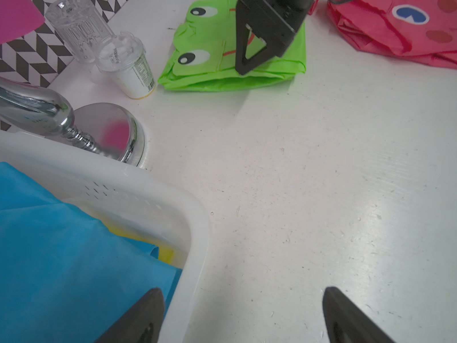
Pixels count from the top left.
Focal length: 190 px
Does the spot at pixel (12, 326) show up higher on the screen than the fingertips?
No
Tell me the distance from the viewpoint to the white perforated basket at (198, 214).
13.6 centimetres
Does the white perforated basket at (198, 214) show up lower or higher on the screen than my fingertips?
Higher
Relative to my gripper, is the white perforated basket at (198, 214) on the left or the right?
Left
